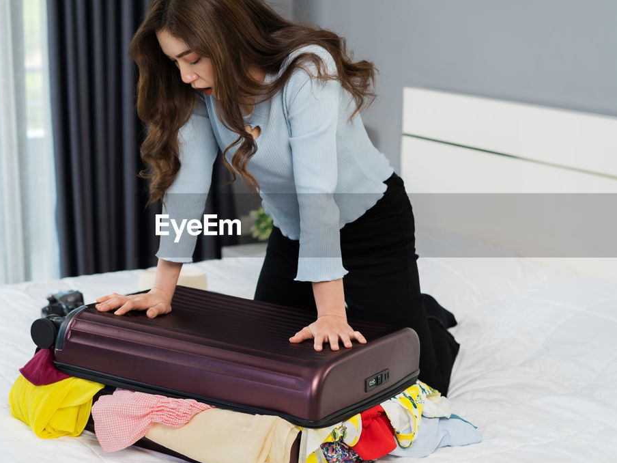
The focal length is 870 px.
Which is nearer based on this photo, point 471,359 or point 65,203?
point 471,359

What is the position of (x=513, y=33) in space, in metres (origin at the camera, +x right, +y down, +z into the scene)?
(0.67, -0.65, 2.91)

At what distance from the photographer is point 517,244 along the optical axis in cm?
287

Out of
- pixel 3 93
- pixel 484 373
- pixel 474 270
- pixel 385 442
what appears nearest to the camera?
pixel 385 442

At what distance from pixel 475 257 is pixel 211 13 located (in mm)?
1398

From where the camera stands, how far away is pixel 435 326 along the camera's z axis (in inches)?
82.4

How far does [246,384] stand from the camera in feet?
4.88

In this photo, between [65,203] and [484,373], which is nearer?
[484,373]

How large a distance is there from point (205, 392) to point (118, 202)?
2.30 metres

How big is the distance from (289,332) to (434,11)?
192cm

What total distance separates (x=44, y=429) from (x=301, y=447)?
0.52 metres

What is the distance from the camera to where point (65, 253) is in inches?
141

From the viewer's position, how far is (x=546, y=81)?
2.80 m

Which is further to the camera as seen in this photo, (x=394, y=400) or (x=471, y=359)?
(x=471, y=359)

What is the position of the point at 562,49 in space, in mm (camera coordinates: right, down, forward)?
(786, -563, 2743)

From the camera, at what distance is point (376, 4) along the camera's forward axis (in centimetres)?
351

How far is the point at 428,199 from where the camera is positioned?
3.17 metres

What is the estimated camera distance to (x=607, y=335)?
2159 millimetres

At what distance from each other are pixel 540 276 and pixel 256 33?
4.33 ft

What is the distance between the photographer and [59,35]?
3438mm

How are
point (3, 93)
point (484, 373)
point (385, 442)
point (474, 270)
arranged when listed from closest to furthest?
point (385, 442), point (484, 373), point (474, 270), point (3, 93)

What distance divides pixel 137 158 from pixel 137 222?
0.27 m

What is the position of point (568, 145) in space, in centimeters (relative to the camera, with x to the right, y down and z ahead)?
(77, -25, 263)
